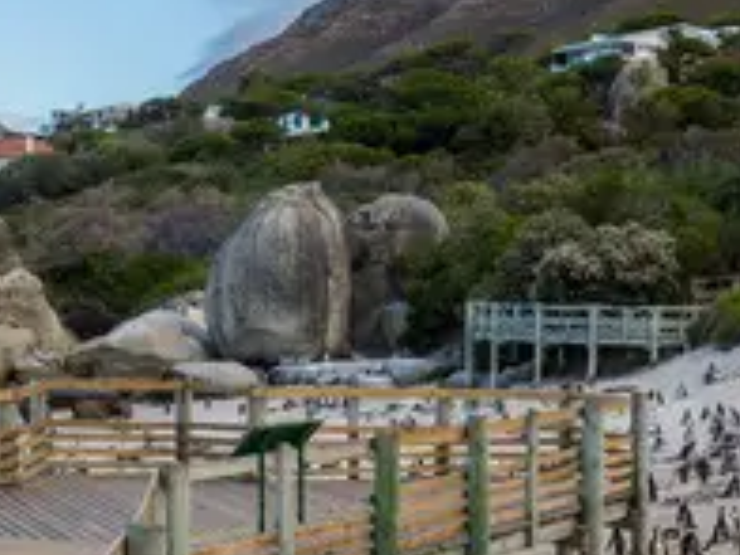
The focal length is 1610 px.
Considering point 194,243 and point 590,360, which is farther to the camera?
point 194,243

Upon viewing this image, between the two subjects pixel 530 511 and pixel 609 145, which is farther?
pixel 609 145

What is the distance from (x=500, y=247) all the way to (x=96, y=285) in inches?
658

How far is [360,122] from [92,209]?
15.2m

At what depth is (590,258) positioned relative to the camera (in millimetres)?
39090

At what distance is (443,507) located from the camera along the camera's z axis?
14206 mm

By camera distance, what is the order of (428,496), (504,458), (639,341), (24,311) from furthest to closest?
1. (24,311)
2. (639,341)
3. (504,458)
4. (428,496)

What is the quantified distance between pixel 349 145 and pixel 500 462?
172ft

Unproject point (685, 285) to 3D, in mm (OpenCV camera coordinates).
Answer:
(7923, 182, 40034)

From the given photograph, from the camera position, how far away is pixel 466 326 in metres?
40.4

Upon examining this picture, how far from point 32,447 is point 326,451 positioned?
3202mm

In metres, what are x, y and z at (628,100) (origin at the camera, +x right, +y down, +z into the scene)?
(10.24, -7.00, 63.53)

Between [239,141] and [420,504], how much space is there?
63.7 metres

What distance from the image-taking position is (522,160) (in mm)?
57202

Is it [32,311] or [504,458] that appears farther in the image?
[32,311]

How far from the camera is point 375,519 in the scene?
42.7 ft

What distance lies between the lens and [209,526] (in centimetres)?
1469

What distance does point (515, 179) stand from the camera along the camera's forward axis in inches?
2186

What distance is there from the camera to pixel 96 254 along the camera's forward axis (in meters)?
55.4

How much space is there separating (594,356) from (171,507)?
27.3 metres

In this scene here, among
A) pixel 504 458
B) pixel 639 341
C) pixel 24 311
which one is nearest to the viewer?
pixel 504 458

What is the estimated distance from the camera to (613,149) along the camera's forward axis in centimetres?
5543

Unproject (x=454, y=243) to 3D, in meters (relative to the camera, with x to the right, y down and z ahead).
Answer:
(2.34, -0.92, 43.99)
